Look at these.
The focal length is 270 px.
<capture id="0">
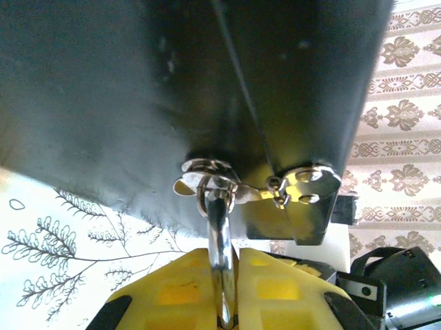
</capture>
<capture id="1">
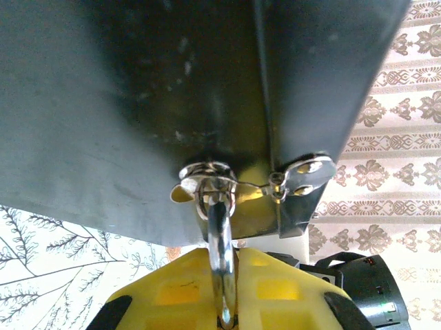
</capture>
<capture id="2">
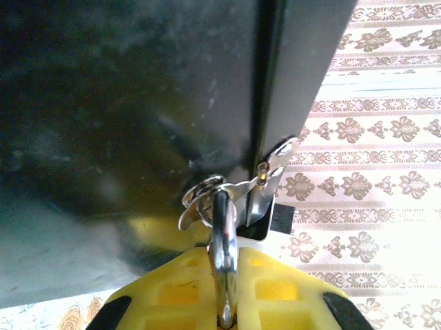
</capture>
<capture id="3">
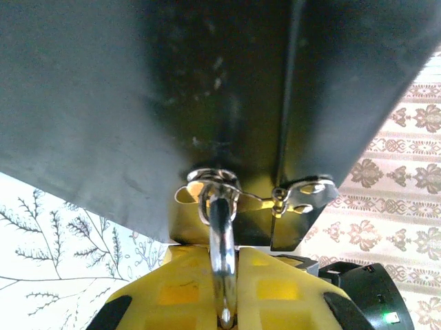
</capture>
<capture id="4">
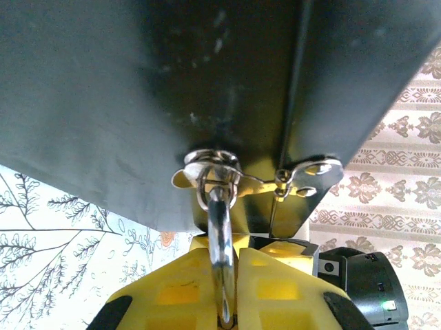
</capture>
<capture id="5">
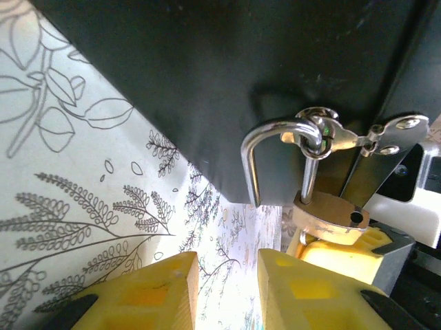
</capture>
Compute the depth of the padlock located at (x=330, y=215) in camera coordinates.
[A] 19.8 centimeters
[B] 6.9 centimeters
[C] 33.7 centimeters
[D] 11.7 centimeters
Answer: [D] 11.7 centimeters
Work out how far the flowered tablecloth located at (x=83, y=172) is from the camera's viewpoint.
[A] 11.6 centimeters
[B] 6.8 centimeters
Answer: [B] 6.8 centimeters
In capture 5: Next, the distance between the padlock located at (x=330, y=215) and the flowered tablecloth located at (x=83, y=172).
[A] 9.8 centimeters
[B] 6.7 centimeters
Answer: [A] 9.8 centimeters
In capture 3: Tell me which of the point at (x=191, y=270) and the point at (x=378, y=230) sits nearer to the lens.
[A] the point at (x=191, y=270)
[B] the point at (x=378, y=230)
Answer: [A] the point at (x=191, y=270)
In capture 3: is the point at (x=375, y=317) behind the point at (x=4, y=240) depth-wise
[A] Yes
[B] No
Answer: [A] Yes
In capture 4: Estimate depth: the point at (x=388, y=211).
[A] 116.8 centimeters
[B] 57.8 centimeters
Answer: [B] 57.8 centimeters
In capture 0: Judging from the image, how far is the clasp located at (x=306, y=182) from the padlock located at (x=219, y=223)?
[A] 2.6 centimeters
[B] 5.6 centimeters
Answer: [A] 2.6 centimeters
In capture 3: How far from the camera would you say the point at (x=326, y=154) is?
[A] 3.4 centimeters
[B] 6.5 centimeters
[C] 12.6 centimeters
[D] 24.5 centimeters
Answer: [B] 6.5 centimeters
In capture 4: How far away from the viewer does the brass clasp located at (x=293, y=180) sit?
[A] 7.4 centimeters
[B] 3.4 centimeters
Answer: [A] 7.4 centimeters
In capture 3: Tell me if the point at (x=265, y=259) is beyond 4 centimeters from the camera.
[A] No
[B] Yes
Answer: [B] Yes
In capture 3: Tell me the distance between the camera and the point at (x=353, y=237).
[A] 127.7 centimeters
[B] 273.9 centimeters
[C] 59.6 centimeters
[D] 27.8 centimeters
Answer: [C] 59.6 centimeters
